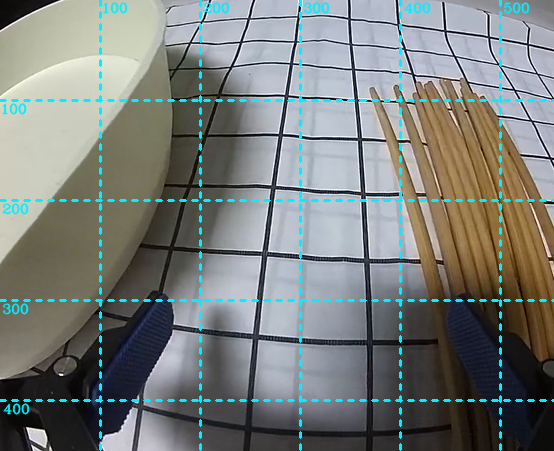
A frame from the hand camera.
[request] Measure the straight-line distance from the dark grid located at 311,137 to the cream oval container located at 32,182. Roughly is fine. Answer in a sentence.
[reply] distance from the dark grid located at 311,137 to the cream oval container located at 32,182 is roughly 174 millimetres
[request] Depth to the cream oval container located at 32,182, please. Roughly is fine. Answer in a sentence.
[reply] In camera coordinates, the cream oval container located at 32,182 has a depth of 167 millimetres.
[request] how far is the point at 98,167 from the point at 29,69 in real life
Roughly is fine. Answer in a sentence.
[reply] Measured point to point, the point at 29,69 and the point at 98,167 are 249 millimetres apart.
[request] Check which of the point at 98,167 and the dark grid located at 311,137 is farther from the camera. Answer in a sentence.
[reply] Of the point at 98,167 and the dark grid located at 311,137, the one with the larger depth is the dark grid located at 311,137.
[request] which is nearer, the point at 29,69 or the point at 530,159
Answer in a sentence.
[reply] Between the point at 29,69 and the point at 530,159, the lens is nearest to the point at 530,159.
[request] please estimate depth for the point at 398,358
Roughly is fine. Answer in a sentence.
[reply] From the viewpoint of this photo, the point at 398,358 is 129 millimetres away.
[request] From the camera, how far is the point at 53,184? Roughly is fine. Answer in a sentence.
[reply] Along the camera's viewing axis, the point at 53,184 is 85 millimetres out.
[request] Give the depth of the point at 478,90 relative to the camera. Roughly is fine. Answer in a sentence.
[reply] The photo places the point at 478,90 at a depth of 219 millimetres.
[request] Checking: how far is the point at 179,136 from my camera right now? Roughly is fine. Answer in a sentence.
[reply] Looking through the camera, the point at 179,136 is about 206 millimetres away.
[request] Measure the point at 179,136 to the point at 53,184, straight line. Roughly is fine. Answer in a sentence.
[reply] The 3D distance between the point at 179,136 and the point at 53,184 comes to 129 millimetres.
